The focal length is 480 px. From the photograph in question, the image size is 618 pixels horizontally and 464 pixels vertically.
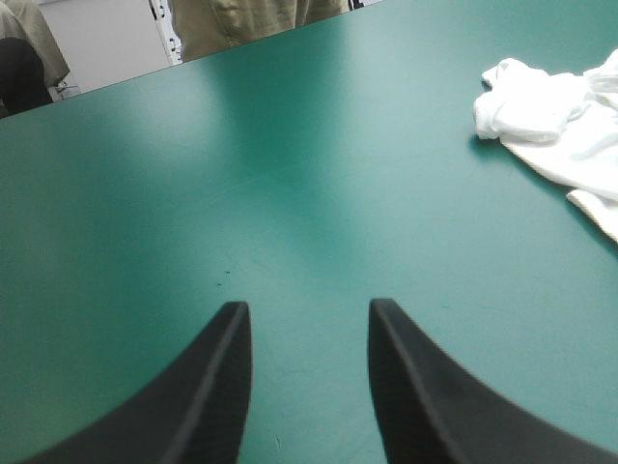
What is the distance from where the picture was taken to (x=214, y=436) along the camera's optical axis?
0.081m

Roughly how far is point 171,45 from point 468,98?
1868 mm

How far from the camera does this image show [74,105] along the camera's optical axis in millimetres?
671

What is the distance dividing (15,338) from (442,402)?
0.405m

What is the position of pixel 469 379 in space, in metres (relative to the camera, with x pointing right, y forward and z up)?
(0.028, 0.081, -0.029)

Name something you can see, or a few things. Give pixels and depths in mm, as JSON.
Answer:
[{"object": "T-shirt", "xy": [554, 120], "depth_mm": 462}]

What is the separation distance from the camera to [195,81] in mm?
677

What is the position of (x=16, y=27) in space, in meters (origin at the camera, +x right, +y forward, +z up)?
(-1.153, 1.930, 0.724)

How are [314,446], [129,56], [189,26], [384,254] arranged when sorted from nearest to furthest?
[314,446] → [384,254] → [189,26] → [129,56]

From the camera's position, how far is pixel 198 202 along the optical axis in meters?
0.479

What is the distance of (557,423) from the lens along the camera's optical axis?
0.288 metres

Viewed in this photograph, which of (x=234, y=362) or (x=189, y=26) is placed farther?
(x=189, y=26)

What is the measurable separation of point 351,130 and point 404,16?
1.028ft

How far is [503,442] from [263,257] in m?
0.358

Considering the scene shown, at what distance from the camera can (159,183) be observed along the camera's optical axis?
51.1 cm

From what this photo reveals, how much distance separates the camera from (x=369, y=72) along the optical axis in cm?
63.1

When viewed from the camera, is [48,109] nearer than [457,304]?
No

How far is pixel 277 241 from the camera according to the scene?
0.426 meters
